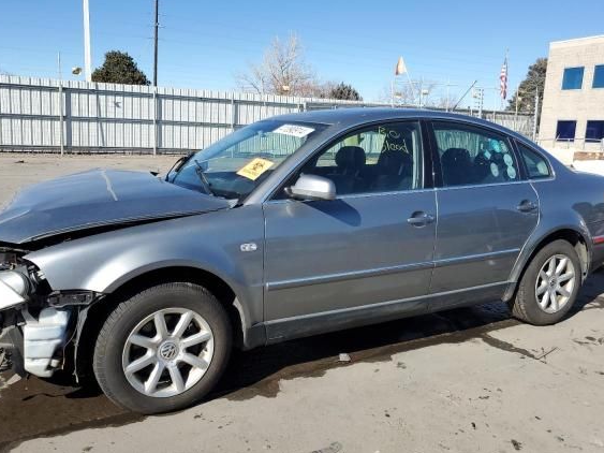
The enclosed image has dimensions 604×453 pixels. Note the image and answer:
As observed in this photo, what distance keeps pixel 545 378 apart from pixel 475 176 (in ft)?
4.90

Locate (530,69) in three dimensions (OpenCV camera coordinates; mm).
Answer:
(31827, -21891, 79494)

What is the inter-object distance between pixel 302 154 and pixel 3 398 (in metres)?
2.31

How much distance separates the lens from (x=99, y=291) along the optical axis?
9.36 feet

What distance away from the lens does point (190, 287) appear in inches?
123

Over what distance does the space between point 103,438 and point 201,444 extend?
1.71 feet

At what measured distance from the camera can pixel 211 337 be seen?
3219 mm

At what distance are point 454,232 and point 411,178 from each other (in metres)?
0.49

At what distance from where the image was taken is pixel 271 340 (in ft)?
11.4

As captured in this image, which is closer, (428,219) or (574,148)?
(428,219)

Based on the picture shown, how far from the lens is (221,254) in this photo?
10.3ft

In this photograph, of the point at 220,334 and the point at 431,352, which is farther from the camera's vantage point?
the point at 431,352

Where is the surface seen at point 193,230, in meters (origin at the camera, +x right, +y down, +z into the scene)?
(-0.60, 0.02, 3.11)

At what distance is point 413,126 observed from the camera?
4037 millimetres

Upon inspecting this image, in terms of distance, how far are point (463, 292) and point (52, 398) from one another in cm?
287

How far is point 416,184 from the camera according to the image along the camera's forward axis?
3.92m

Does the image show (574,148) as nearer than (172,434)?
No

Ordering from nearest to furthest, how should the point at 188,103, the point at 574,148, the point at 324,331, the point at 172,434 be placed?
the point at 172,434
the point at 324,331
the point at 188,103
the point at 574,148

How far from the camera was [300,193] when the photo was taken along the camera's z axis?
10.9 ft

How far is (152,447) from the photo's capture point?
287 cm

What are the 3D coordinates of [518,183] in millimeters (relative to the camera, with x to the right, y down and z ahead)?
(1686, -338, 4425)

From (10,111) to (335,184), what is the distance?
20.1m

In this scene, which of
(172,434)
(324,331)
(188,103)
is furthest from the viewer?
(188,103)
